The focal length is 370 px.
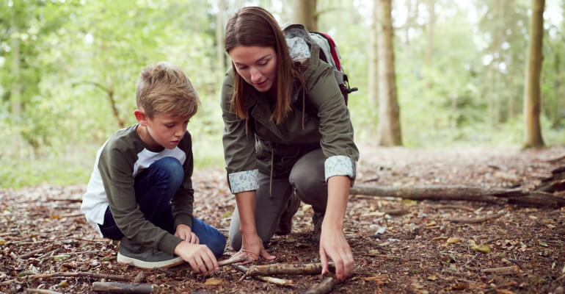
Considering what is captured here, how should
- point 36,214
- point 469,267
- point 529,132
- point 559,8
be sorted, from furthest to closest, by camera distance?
point 559,8
point 529,132
point 36,214
point 469,267

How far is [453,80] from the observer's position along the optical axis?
17.3 metres

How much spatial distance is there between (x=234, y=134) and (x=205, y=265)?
825mm

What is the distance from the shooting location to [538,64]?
7.76 metres

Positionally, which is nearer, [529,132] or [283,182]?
[283,182]

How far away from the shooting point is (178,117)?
2.02 m

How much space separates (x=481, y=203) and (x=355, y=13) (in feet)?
67.5

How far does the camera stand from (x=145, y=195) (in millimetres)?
2223

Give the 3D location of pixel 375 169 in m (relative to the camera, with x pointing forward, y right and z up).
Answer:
(5.78, 1.45, -0.35)

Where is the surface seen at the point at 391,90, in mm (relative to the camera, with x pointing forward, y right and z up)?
(9664, 2854, 1489)

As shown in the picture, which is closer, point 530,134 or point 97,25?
point 97,25

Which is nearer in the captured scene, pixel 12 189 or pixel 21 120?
pixel 12 189

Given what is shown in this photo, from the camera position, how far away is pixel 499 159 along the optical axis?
21.6 feet

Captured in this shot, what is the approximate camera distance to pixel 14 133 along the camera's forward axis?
9031 mm

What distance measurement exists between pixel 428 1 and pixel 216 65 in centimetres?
1061

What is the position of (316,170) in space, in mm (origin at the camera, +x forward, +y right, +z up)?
(2365, 219, -153)

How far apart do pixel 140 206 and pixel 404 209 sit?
2.28 metres

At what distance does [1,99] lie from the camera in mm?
13141

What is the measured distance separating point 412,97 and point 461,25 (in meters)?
9.43

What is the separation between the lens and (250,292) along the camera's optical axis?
1.81 m

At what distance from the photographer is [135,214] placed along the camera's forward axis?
1997 millimetres

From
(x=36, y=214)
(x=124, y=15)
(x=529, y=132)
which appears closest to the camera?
(x=36, y=214)

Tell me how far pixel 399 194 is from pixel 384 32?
7.01 meters
